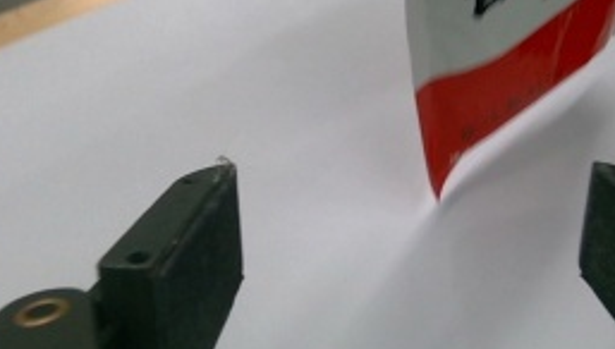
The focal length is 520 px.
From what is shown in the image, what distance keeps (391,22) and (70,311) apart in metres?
0.33

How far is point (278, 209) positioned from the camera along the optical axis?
255 mm

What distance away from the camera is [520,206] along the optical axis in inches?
9.58

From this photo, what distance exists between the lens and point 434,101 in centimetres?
19.1

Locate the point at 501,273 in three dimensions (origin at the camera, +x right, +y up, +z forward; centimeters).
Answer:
(8.5, -4.3, 22.0)

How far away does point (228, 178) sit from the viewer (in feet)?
0.32

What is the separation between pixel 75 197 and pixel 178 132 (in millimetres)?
62

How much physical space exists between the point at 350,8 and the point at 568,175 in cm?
20.4

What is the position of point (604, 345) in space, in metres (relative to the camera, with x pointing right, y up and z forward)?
(0.116, -0.067, 0.193)

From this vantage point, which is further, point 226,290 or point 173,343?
point 226,290

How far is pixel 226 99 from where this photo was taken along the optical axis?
316 mm

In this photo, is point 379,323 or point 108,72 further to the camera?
point 108,72

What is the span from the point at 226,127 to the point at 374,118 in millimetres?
84

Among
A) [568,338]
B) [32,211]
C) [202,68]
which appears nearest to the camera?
[568,338]

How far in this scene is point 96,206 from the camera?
0.870 feet

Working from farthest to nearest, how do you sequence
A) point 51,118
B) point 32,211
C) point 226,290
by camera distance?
point 51,118
point 32,211
point 226,290

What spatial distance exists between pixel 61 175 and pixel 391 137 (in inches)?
6.88

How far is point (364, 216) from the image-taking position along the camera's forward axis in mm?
248

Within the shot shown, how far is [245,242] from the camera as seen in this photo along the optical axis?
24.3cm

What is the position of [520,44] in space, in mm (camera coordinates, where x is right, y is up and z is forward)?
(85, 52, 200)

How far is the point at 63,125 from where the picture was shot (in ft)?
1.02

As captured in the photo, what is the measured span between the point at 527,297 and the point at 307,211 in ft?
0.35

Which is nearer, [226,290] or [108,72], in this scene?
[226,290]
